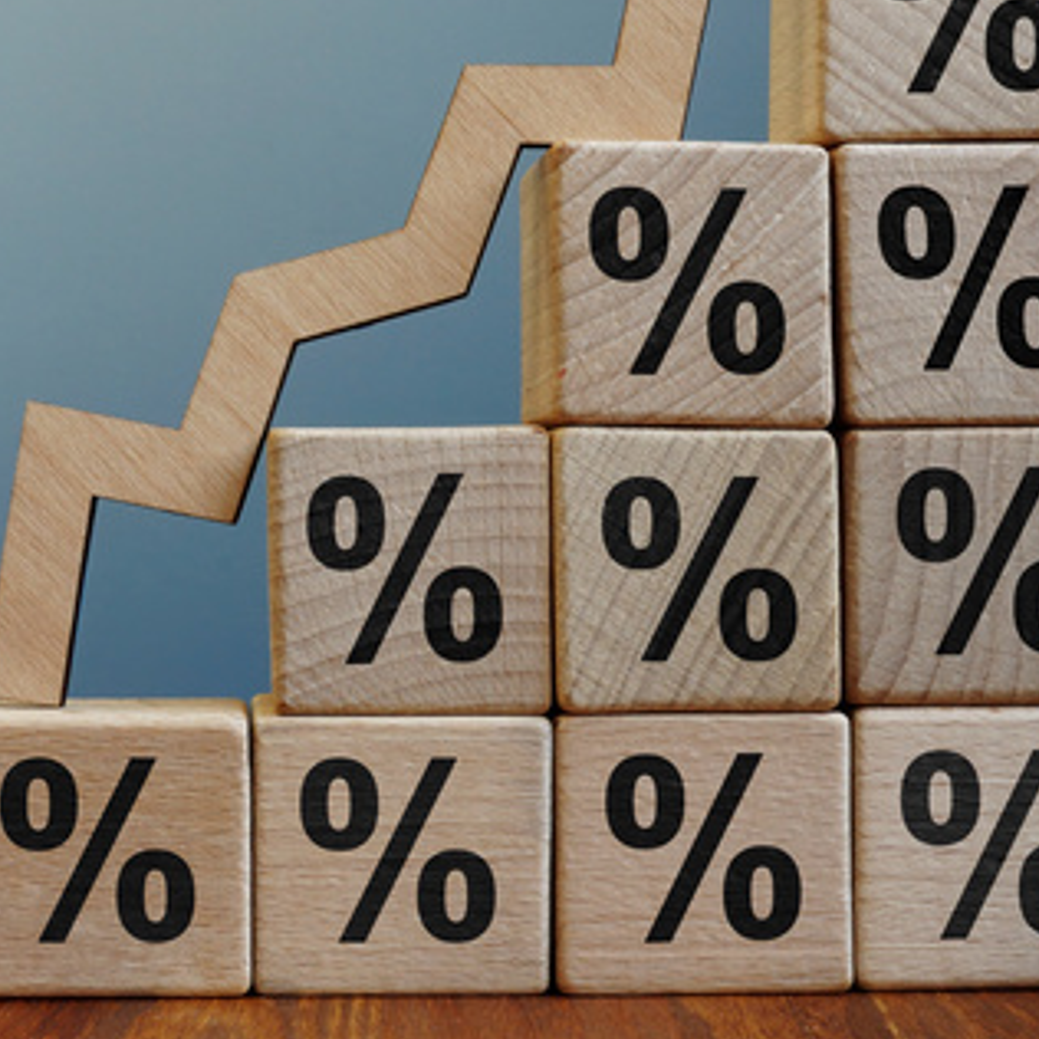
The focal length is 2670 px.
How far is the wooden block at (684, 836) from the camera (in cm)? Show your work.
Endpoints: (553, 857), (851, 855)
True span ≈ 4.8 cm
Span in the image = √((851 − 553)² + (857 − 855)²) = 298 px
Depth = focal length × true span ÷ span in the image = 2670 × 4.8 ÷ 298 = 43.0 cm
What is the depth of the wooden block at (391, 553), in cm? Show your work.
Endpoints: (267, 563), (551, 563)
True span ≈ 4.6 cm
Span in the image = 551 − 267 = 284 px
Depth = focal length × true span ÷ span in the image = 2670 × 4.6 ÷ 284 = 43.2 cm
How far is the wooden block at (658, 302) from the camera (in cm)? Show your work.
Endpoints: (520, 285), (833, 285)
True span ≈ 5.1 cm
Span in the image = 833 − 520 = 313 px
Depth = focal length × true span ÷ span in the image = 2670 × 5.1 ÷ 313 = 43.5 cm
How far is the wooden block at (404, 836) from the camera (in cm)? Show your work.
Endpoints: (253, 853), (552, 853)
True span ≈ 4.8 cm
Span in the image = 552 − 253 = 299 px
Depth = focal length × true span ÷ span in the image = 2670 × 4.8 ÷ 299 = 42.9 cm
